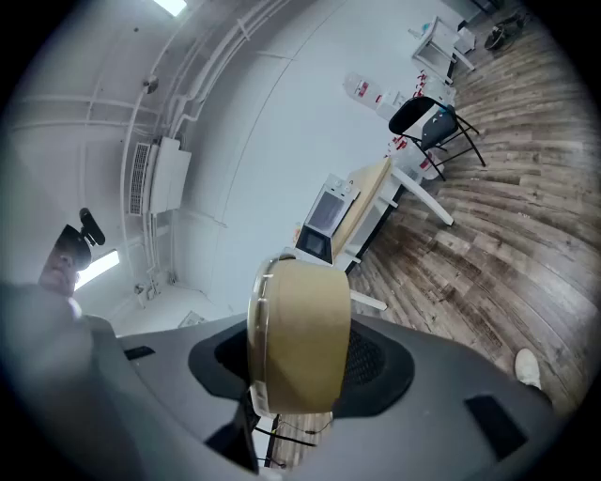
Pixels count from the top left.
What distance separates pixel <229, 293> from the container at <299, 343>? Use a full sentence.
The distance of pixel <229, 293> from the container at <299, 343> is about 308.8 centimetres.
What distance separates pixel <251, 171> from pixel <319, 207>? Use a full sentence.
The distance of pixel <251, 171> from pixel <319, 207> is about 131.4 centimetres.
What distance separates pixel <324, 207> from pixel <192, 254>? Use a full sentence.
The distance of pixel <324, 207> from pixel <192, 254> is about 278.6 centimetres.
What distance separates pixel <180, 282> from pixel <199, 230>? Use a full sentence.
The distance of pixel <180, 282> from pixel <199, 230> is about 172.9 centimetres.
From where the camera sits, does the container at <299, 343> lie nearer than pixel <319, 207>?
Yes.
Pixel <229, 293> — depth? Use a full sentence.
Pixel <229, 293> lies at roughly 260.9 centimetres from the camera.
